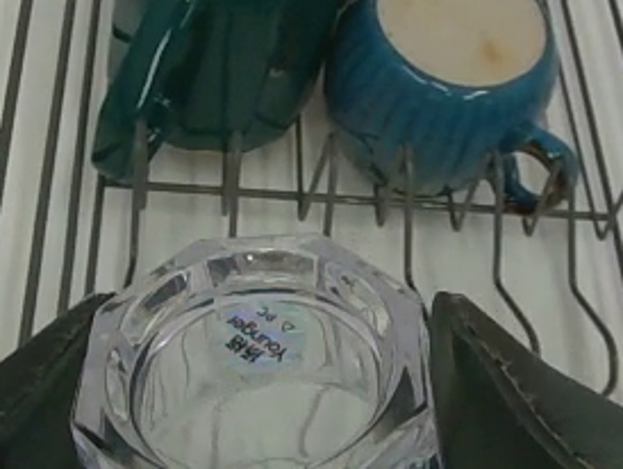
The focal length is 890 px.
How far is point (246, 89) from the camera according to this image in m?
0.311

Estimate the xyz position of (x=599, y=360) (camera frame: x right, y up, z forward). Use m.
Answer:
(0.115, -0.050, 0.362)

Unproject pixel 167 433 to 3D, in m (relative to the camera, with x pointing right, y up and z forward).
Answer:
(-0.019, -0.026, 0.117)

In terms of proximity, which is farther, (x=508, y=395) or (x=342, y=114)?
(x=342, y=114)

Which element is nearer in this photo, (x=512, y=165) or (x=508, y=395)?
(x=508, y=395)

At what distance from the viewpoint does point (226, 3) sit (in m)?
0.275

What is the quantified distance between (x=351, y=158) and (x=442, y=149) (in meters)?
0.044

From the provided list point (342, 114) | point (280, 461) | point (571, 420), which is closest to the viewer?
point (571, 420)

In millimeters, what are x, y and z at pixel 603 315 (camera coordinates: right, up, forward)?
(120, -33, 372)

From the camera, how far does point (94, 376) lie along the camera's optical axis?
0.120 metres

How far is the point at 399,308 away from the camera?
126 millimetres

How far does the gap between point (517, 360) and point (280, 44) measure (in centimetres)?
20.5

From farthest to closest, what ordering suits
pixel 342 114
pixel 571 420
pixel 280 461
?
pixel 342 114 → pixel 280 461 → pixel 571 420

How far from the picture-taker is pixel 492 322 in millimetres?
130

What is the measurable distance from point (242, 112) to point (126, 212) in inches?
2.57

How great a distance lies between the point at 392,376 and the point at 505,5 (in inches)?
9.18

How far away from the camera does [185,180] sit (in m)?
0.358

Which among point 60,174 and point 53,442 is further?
point 60,174

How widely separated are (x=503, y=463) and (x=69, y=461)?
0.171 feet

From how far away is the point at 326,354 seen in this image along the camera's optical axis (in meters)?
0.123

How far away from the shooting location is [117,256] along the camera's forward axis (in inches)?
13.33

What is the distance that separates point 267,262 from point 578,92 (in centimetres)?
33.6

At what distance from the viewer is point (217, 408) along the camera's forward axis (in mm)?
120
